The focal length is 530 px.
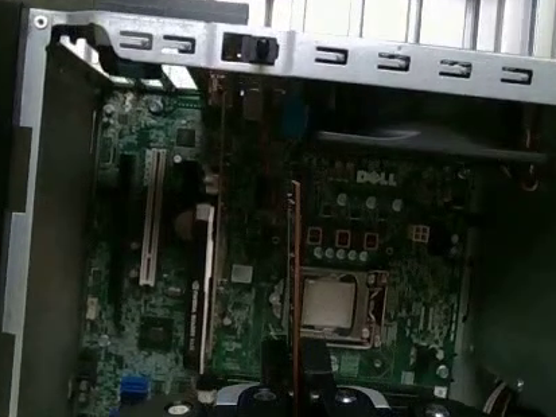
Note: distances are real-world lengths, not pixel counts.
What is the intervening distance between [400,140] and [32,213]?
0.463 ft

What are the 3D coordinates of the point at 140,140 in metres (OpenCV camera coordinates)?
(-0.089, -0.044, 0.339)

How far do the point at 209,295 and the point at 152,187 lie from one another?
8.9 centimetres

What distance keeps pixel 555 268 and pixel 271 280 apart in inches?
6.45

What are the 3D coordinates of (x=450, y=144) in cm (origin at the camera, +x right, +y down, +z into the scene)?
(6.6, -2.5, 20.8)

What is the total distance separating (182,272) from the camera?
34.5 centimetres

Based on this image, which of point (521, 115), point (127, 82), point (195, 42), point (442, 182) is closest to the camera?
point (195, 42)

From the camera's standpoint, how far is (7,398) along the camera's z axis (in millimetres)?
193

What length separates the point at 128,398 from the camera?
34.1 centimetres

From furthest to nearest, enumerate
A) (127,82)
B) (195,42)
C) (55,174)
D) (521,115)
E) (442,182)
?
1. (442,182)
2. (127,82)
3. (55,174)
4. (521,115)
5. (195,42)

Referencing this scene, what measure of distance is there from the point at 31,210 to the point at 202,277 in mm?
106

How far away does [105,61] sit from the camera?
0.684ft

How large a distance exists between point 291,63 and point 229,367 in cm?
23.0

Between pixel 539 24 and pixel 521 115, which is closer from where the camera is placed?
pixel 521 115

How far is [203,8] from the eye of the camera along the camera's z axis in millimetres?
212

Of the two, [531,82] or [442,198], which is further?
[442,198]

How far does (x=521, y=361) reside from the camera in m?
0.29

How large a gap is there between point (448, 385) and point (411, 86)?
0.24m

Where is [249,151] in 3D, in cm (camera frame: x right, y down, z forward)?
(-1.9, -3.7, 34.6)

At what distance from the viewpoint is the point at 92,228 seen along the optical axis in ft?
1.12

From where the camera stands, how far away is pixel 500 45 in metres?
0.36

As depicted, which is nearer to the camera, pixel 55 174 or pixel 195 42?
pixel 195 42

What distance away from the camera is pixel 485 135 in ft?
0.69
